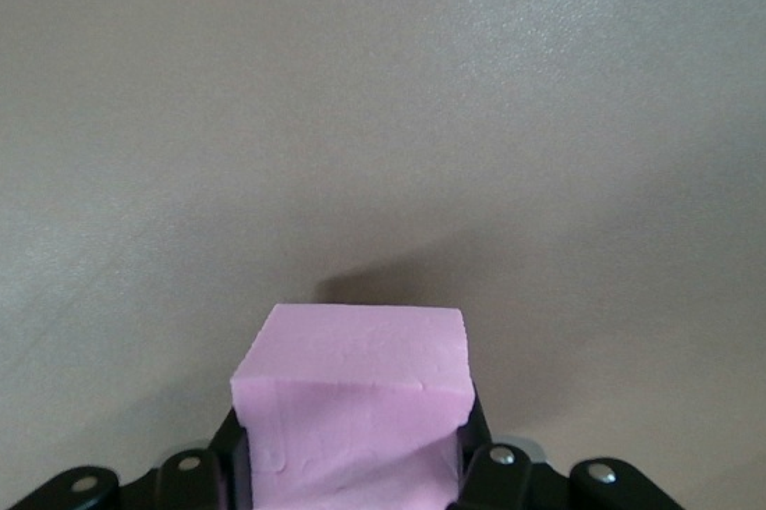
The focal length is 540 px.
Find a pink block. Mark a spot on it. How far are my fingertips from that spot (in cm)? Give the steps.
Where the fingertips would meet: pixel (359, 407), depth ≈ 16.4 cm
Pink block: pixel (355, 396), depth ≈ 12.5 cm
Forward = object depth − fingertip depth = 12.5 − 16.4 = -3.9 cm
Right of the fingertips ≈ 0.2 cm
Down from the fingertips ≈ -1.7 cm
Distance = √(forward² + right² + down²) = √((-3.9)² + 0.2² + (-1.7)²) = 4.3 cm
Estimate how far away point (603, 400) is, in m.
0.202
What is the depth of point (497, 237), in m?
0.195
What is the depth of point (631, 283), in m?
0.196
